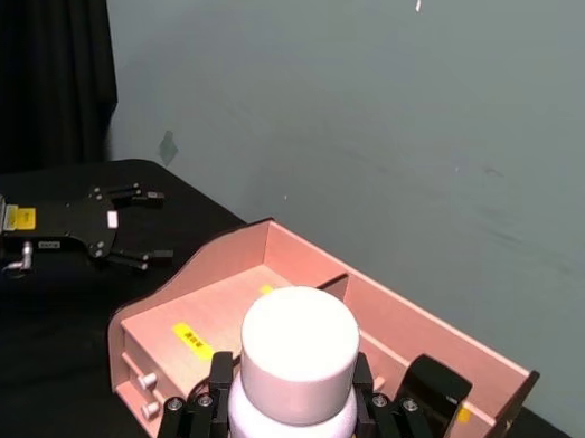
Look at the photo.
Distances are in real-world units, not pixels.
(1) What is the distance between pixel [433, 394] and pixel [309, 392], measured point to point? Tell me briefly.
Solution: It's about 0.192 metres.
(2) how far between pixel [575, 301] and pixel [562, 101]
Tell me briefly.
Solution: About 0.189 metres apart.
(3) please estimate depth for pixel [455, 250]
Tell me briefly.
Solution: About 0.508 metres from the camera.
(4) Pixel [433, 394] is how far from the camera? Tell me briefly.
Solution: I'd say 0.277 metres.
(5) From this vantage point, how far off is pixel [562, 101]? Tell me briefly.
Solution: 0.406 metres or so.
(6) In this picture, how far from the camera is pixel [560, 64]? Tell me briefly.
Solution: Around 0.401 metres.
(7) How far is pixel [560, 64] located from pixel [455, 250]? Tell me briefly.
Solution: I get 0.210 metres.
